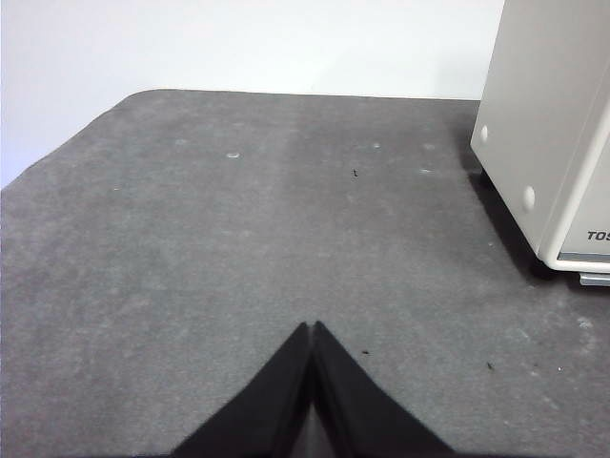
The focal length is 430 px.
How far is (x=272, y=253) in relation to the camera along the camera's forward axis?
0.349 metres

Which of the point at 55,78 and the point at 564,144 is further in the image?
the point at 55,78

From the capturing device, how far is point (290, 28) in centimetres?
64.5

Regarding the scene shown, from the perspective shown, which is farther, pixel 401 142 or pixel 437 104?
pixel 437 104

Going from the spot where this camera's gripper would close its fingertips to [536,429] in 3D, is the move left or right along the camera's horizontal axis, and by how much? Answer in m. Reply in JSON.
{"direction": "right", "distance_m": 0.116}

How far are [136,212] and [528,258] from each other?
1.117 feet

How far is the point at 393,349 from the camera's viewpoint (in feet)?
0.883

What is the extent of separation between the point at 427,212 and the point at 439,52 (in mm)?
368

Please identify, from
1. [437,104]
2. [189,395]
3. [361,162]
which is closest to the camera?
[189,395]

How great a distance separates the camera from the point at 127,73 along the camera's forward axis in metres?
0.684

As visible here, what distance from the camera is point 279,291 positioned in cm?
31.2

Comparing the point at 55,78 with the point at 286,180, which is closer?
the point at 286,180

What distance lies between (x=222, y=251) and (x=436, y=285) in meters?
0.169

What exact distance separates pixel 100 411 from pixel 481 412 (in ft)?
0.668

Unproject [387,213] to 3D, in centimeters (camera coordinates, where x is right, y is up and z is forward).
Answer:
(7.0, 1.5, 40.5)

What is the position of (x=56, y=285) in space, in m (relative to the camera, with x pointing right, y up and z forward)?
(-0.183, -0.040, 0.312)

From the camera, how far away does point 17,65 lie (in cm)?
67.7

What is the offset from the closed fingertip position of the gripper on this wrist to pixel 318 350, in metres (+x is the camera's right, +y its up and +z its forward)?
(0.001, 0.000, -0.018)

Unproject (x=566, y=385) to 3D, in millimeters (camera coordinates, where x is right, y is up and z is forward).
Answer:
(147, -90, 251)

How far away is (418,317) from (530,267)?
113mm

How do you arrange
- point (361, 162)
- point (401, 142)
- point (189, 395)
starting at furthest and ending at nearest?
point (401, 142) → point (361, 162) → point (189, 395)

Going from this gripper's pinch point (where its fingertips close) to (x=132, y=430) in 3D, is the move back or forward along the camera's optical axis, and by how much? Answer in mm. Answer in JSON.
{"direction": "forward", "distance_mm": 99}

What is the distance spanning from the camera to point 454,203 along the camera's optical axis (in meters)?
0.424

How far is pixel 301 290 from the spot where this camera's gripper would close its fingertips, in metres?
0.190

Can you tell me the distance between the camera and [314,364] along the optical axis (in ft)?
0.350

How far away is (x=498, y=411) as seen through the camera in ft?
0.773

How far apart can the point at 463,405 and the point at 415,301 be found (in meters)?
0.082
